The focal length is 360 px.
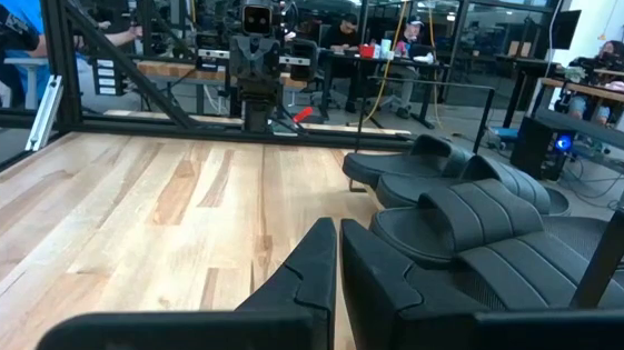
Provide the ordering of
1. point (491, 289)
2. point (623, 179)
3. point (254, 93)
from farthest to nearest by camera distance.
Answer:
point (623, 179) > point (254, 93) > point (491, 289)

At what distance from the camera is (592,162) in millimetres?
3183

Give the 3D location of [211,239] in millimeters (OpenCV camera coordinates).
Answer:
(-116, 75, 419)

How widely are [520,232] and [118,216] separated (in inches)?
17.05

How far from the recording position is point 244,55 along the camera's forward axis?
534 mm

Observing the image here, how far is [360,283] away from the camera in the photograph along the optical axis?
79 millimetres

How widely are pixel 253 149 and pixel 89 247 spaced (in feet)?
1.233

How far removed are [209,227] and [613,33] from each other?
4923 mm

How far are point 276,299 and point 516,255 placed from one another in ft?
0.819

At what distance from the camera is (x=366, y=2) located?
4247mm

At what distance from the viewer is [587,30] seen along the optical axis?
3.960 metres

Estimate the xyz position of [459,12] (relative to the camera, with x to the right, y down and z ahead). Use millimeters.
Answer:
(1773, -1948, 4294)

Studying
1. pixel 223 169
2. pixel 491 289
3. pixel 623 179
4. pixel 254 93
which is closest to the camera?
pixel 491 289

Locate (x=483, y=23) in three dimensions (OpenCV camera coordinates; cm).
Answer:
(208.5, -184.3, 436.1)

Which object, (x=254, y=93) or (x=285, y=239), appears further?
(x=254, y=93)

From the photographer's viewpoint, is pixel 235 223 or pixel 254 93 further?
pixel 254 93

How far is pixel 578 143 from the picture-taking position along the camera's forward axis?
3164 millimetres

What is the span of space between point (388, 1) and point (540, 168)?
100.41 inches

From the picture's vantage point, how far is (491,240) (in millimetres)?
293

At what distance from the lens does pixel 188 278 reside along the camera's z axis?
35.4 centimetres

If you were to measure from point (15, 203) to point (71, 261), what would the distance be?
0.160 m

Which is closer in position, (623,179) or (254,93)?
(254,93)

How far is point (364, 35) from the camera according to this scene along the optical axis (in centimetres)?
431.1
